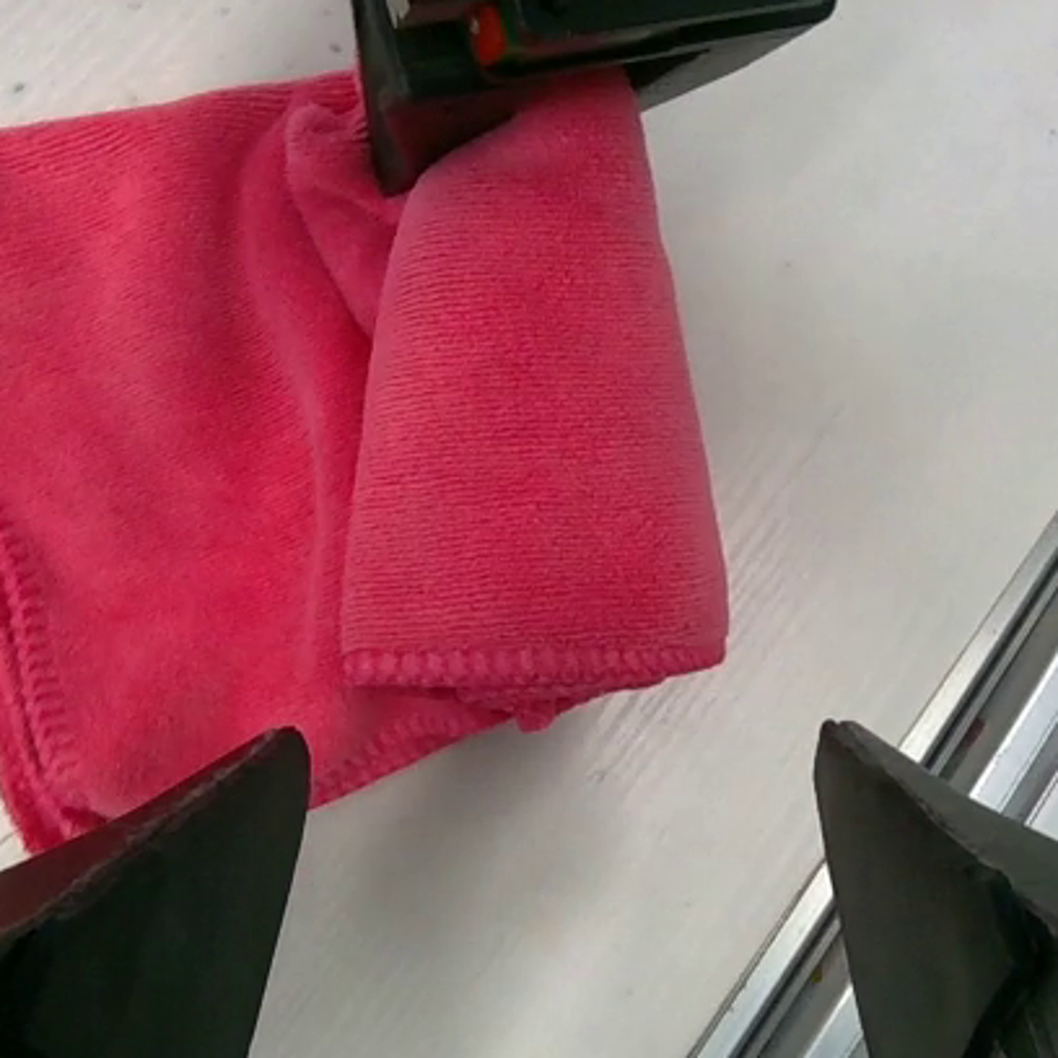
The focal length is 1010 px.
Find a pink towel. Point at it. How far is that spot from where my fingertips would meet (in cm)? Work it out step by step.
Where the fingertips would meet: pixel (565, 743), depth ≈ 14.8 cm
Pink towel: pixel (278, 444), depth ≈ 21.4 cm
Ahead = object depth - fingertip depth = 21.4 - 14.8 = 6.6 cm
Right of the fingertips ≈ -6.4 cm
Down from the fingertips ≈ -5.2 cm
Distance = √(ahead² + right² + down²) = √(6.6² + (-6.4)² + (-5.2)²) = 10.6 cm
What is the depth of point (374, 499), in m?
0.170
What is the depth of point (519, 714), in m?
0.214
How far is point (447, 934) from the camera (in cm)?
22.4
